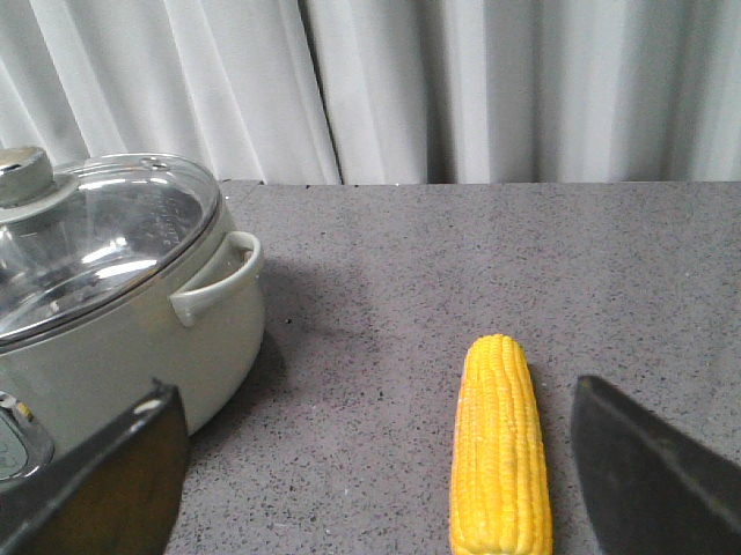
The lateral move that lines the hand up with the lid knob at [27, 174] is 8.3 inches to the left.
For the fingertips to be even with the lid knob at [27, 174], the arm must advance 10.0 inches.
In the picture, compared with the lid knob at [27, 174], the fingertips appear lower.
